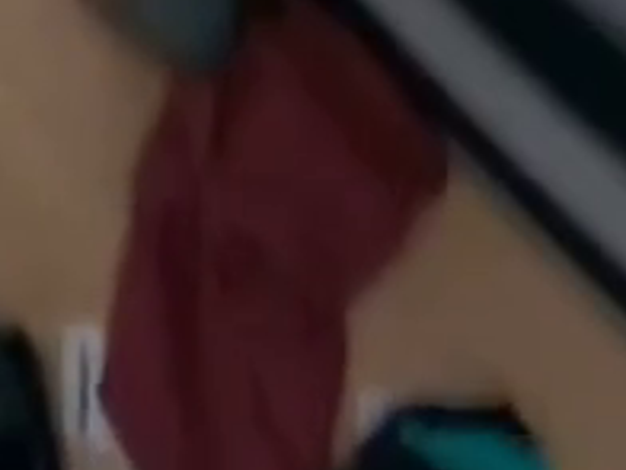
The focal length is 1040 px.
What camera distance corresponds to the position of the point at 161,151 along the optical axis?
0.445 meters

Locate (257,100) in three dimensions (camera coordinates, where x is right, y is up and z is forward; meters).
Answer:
(-0.024, 0.054, 0.435)

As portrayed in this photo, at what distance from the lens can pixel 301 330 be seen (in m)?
0.409

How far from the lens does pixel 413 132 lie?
17.11 inches

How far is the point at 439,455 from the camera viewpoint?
0.398 m

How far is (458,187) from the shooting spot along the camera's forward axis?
0.462 meters

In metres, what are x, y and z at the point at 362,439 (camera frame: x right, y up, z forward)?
(0.019, -0.082, 0.413)

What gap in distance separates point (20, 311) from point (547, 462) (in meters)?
0.223

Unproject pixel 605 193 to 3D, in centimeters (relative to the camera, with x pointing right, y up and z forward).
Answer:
(9.1, 1.2, 34.4)

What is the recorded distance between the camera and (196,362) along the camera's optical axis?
41.6cm

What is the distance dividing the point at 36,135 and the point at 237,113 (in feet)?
0.302

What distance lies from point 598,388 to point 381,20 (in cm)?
17.3

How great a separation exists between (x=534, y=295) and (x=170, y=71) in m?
0.184

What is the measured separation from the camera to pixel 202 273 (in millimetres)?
423

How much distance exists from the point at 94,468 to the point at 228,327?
7.9 cm

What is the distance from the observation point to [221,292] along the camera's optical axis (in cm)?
41.6

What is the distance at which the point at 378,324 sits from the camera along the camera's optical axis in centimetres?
43.7

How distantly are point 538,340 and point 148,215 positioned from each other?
170 mm
